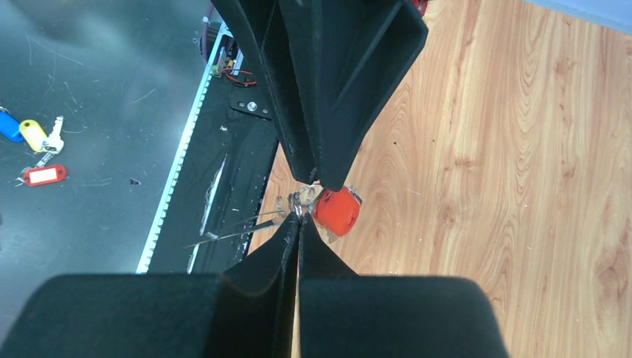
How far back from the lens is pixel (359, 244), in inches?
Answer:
18.0 inches or so.
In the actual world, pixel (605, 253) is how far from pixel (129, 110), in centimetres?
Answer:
Close to 75.1 centimetres.
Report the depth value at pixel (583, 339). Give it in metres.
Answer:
Depth: 0.473 metres.
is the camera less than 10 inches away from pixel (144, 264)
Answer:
no
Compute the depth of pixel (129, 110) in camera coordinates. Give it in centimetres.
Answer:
44.7 centimetres.
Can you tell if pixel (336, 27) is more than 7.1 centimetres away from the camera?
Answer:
yes
